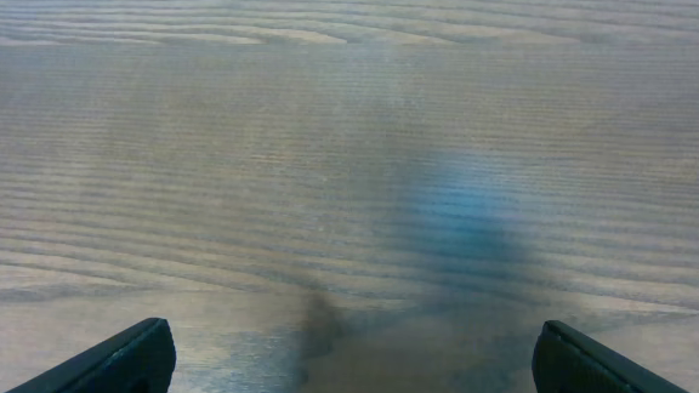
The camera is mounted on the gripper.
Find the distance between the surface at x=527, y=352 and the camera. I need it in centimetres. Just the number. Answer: 17.0
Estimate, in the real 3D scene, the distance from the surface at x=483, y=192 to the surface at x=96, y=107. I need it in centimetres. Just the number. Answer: 25.1
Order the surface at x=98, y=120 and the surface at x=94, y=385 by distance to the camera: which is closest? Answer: surface at x=94, y=385
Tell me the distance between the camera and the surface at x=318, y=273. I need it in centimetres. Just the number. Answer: 19.4
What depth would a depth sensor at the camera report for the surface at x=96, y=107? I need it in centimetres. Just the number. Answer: 25.9
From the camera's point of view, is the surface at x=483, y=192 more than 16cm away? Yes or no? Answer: yes
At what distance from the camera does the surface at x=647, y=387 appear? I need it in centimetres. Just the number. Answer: 6.2
